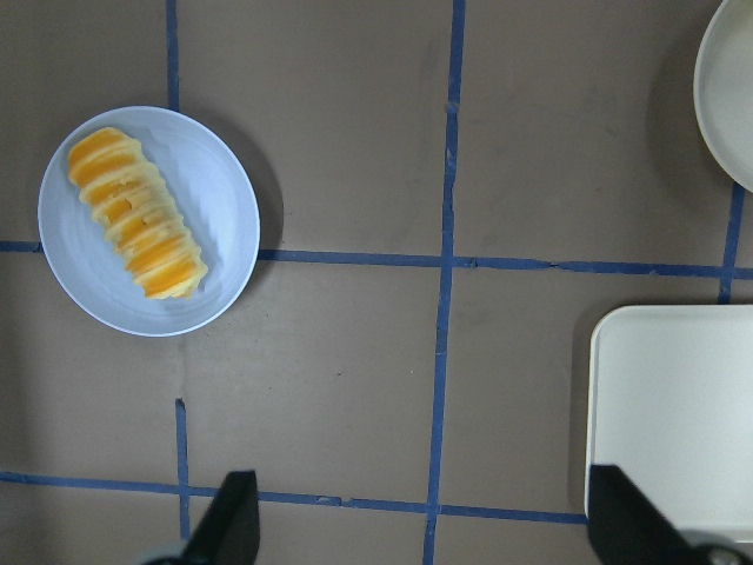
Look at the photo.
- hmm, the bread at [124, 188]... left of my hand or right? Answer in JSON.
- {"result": "left"}
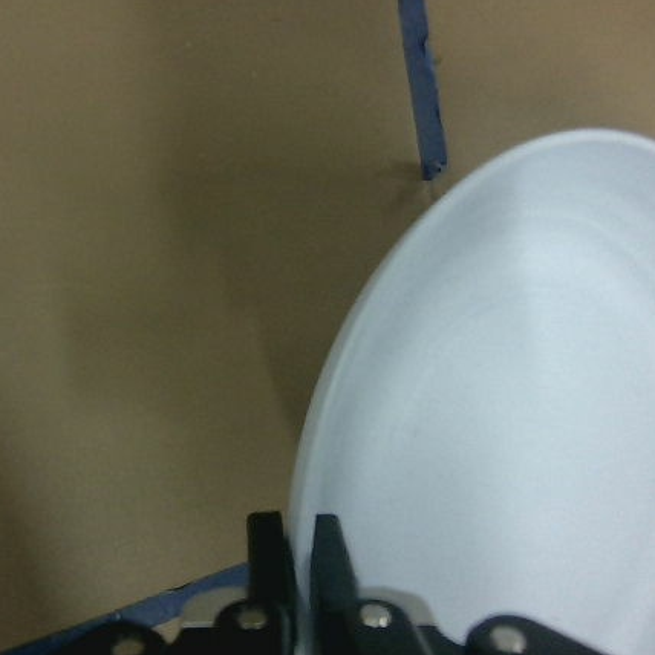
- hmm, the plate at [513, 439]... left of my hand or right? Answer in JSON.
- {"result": "right"}
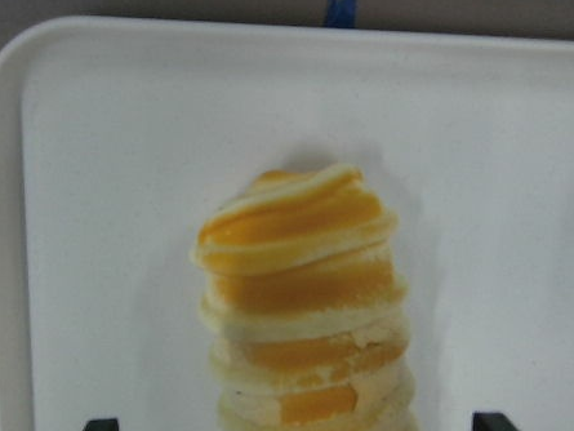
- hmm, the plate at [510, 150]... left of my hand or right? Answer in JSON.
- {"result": "right"}
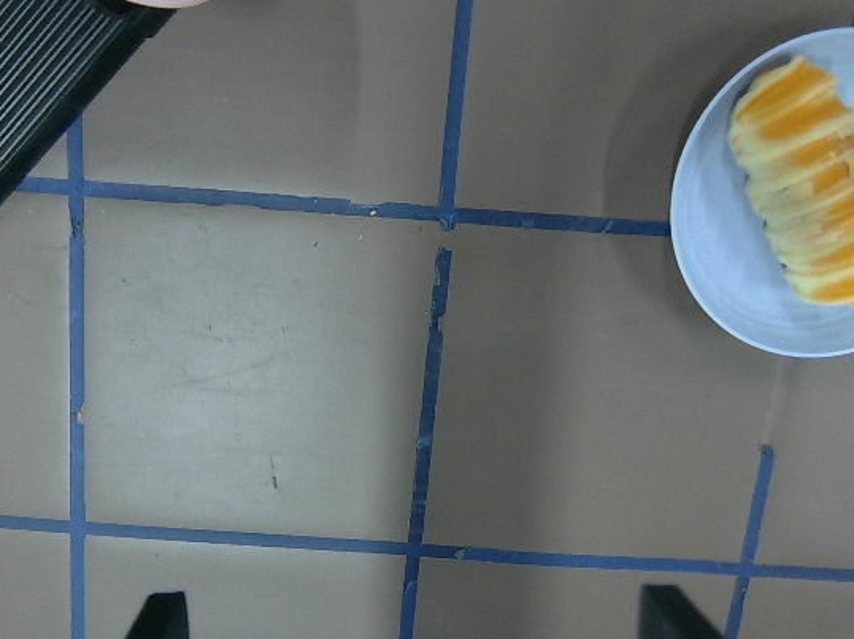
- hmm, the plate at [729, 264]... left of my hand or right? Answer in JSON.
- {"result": "right"}
